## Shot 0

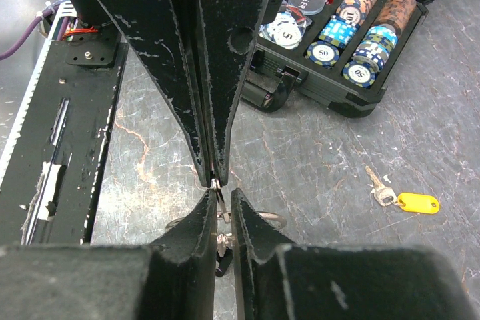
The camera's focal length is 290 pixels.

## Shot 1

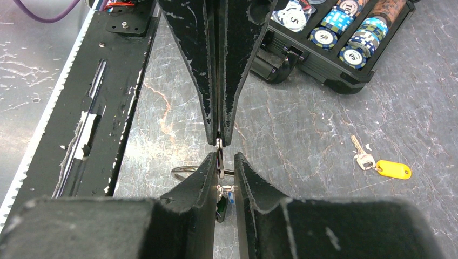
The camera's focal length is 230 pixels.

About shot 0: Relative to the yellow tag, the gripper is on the left.
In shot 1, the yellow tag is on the right.
